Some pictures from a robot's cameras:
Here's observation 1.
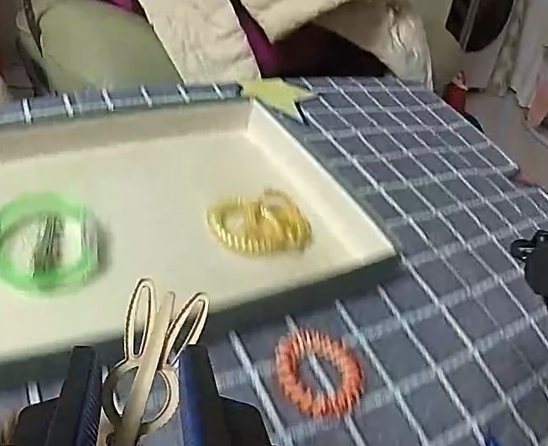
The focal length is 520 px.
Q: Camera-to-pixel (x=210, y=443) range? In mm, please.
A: Roughly 85 mm.
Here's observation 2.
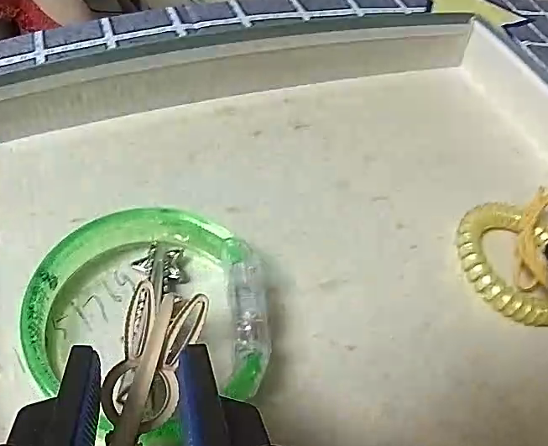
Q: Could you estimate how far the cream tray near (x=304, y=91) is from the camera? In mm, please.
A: Approximately 244 mm.
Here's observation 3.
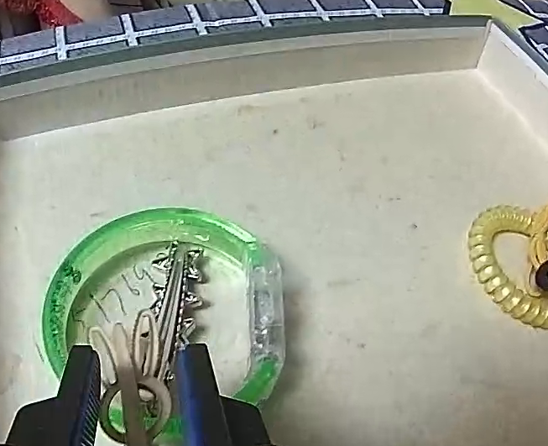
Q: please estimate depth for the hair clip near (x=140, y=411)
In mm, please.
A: Roughly 120 mm from the viewpoint.
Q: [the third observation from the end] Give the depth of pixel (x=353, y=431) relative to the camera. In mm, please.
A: Maybe 268 mm.
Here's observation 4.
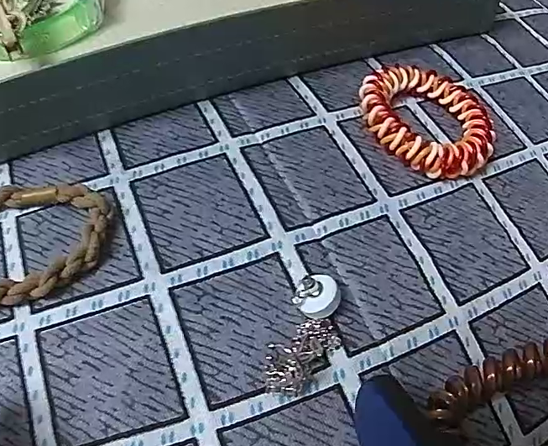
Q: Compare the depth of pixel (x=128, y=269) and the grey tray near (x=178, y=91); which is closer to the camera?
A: Pixel (x=128, y=269) is closer.
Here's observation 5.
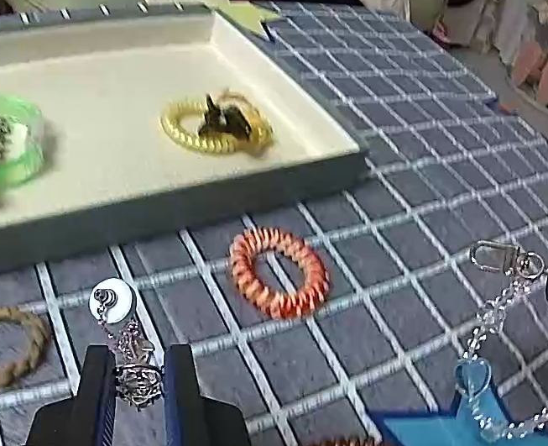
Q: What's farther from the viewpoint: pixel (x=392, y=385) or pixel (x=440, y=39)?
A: Pixel (x=440, y=39).
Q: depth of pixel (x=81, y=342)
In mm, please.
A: Depth: 212 mm.
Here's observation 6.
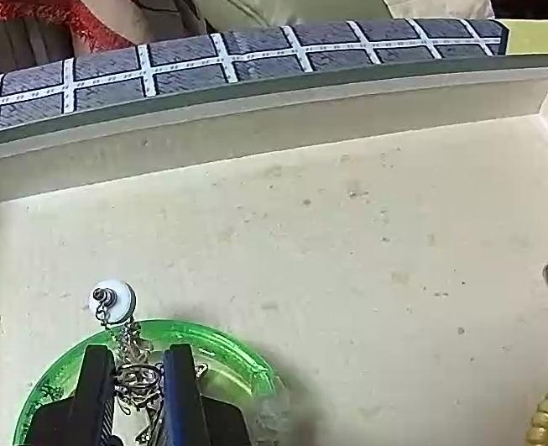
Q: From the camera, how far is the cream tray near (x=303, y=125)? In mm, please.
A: The cream tray near (x=303, y=125) sits about 203 mm away.
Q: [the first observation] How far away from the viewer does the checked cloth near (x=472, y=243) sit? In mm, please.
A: Approximately 430 mm.
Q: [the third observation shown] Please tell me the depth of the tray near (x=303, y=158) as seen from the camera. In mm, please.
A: 216 mm, roughly.
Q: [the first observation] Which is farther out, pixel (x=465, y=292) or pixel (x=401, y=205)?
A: It would be pixel (x=401, y=205).
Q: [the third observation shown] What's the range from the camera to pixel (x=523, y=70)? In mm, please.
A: It's 253 mm away.
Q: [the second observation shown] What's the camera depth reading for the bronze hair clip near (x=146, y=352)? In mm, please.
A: Approximately 134 mm.
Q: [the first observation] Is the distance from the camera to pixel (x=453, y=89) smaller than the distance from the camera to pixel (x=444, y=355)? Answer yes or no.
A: No
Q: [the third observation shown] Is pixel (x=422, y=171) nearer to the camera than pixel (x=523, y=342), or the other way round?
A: Pixel (x=523, y=342), it seems.
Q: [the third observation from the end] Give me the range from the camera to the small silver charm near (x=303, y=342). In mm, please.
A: Somewhere near 134 mm.
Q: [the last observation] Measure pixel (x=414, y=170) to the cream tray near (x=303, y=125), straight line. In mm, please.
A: 49 mm
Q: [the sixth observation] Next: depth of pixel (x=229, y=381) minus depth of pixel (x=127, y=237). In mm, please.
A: Approximately -43 mm.
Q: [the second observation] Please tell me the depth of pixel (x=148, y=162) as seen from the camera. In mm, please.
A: It's 202 mm away.
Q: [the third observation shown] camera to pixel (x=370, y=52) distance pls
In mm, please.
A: Roughly 249 mm.
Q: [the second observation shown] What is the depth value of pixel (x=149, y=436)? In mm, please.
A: Its depth is about 124 mm.
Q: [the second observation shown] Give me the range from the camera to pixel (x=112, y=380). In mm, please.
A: Approximately 126 mm.
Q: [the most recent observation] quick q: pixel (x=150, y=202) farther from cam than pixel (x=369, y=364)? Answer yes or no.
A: Yes
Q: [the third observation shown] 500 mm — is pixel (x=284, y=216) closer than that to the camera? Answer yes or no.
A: Yes
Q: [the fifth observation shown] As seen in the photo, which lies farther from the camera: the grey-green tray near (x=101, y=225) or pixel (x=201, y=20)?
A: Pixel (x=201, y=20) is more distant.
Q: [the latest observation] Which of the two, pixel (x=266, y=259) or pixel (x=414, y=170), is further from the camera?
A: Pixel (x=414, y=170), by depth.
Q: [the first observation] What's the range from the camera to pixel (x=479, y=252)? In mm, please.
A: The camera is 423 mm from pixel (x=479, y=252).
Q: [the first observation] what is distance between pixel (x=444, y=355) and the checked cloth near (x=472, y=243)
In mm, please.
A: My estimate is 138 mm.
